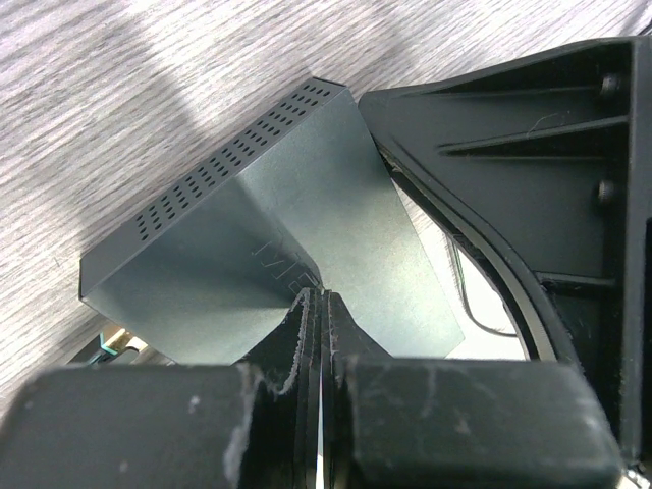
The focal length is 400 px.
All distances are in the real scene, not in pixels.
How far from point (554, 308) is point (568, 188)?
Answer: I'd say 3.5 cm.
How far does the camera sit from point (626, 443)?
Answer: The depth is 7.6 cm.
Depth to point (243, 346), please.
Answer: About 14.6 cm.
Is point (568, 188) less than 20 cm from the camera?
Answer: Yes
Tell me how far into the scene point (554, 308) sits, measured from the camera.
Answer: Point (554, 308) sits about 9.1 cm away.
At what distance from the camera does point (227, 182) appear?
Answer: I'd estimate 11.6 cm.
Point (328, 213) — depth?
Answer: Around 13.8 cm.
